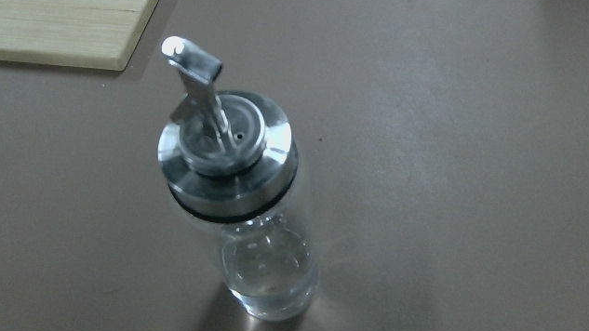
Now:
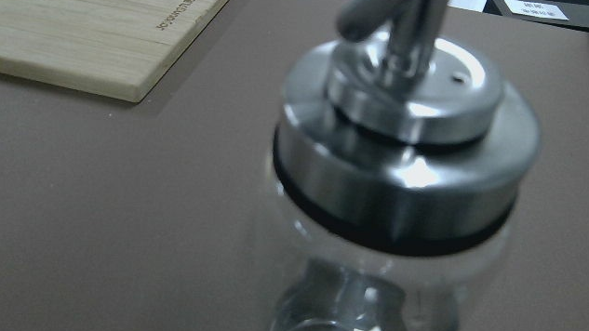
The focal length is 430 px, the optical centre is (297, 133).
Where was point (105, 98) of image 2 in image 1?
[96, 70]
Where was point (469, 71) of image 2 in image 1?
[248, 127]
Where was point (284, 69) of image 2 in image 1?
[240, 14]
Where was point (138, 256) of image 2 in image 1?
[144, 196]
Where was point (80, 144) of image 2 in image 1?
[86, 115]
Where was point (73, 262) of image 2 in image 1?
[101, 206]
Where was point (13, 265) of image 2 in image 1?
[62, 214]
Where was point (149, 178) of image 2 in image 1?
[142, 135]
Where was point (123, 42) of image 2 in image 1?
[99, 15]
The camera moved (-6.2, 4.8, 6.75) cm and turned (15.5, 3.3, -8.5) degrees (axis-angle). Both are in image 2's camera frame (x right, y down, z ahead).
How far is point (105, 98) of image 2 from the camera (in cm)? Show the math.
Match in image 1: (96, 70)
Lens distortion: small
Without the rotation = (96, 70) rotated by (-15.5, -3.3, 8.5) degrees = (71, 155)
Disparity in y = 155 - 98 = 57 px
Pixels from centre = 155 - 133 = 22 px
Depth = (focal length * move down - pixels from centre * move ahead) / disparity = (430 * 4.8 - 22 * 6.75) / 57 = (2064 - 148.5) / 57 = 1915.5 / 57 = 33.6 cm
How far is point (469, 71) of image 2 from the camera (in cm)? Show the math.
Match in image 1: (248, 127)
Lens distortion: small
Without the rotation = (248, 127) rotated by (-15.5, -3.3, 8.5) degrees = (213, 236)
Disparity in x = 213 - 469 = -256 px
Pixels from centre = 213 - 297 = -84 px
Depth = (focal length * move right - pixels from centre * move ahead) / disparity = (430 * (-6.2) - (-84) * 6.75) / (-256) = (-2666 - (-567)) / (-256) = -2099 / (-256) = 8.2 cm
